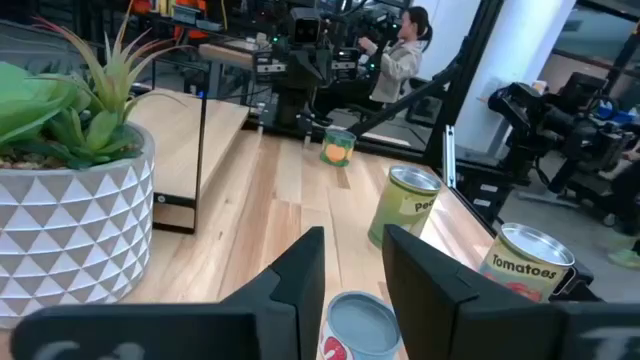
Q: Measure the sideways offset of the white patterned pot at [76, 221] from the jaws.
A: Left 16.8 cm.
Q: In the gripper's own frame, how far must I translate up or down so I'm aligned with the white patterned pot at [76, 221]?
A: Down 3.7 cm.
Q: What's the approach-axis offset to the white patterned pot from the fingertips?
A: 8.7 cm.
